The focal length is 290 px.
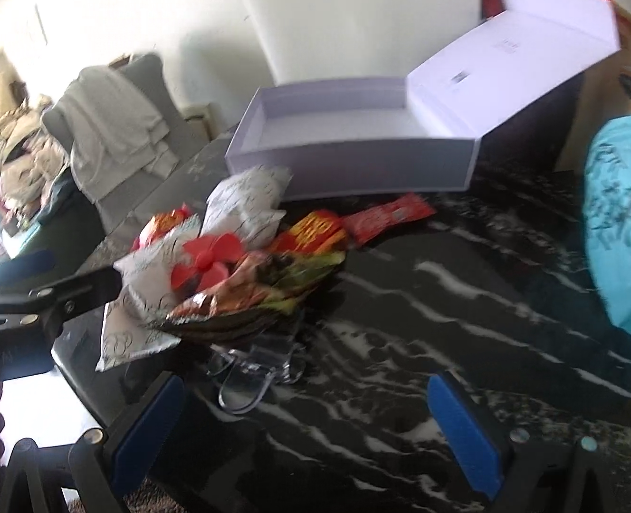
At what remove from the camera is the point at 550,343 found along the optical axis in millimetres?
149

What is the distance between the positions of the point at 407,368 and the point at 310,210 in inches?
6.26

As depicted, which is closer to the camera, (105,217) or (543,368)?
(543,368)

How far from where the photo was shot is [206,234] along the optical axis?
20.1 cm

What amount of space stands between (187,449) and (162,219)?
0.621 feet

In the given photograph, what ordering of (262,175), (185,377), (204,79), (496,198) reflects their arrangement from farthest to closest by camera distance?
(204,79), (496,198), (262,175), (185,377)

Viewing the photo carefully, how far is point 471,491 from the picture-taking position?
102 mm

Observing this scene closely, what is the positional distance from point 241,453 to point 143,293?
0.113m

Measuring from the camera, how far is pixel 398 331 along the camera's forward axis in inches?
6.87

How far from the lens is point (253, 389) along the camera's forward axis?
0.159 meters

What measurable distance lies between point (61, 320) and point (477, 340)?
0.226 meters

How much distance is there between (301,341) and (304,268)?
0.048 m

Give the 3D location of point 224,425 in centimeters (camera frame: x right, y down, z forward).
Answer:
(-5.3, 9.8, 14.5)

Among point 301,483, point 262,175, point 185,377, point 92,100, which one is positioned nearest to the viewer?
point 301,483

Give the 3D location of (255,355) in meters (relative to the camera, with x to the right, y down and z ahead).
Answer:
(-0.034, 0.055, 0.156)

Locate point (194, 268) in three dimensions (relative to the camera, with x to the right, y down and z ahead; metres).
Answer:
(-0.079, 0.007, 0.178)

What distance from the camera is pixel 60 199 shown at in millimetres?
656

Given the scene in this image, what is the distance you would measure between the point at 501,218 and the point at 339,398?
0.213 meters

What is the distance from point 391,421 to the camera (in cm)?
13.8

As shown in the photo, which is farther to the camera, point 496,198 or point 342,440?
point 496,198

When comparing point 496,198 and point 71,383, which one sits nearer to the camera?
point 71,383

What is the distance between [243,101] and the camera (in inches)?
32.16

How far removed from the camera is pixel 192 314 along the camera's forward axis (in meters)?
0.135
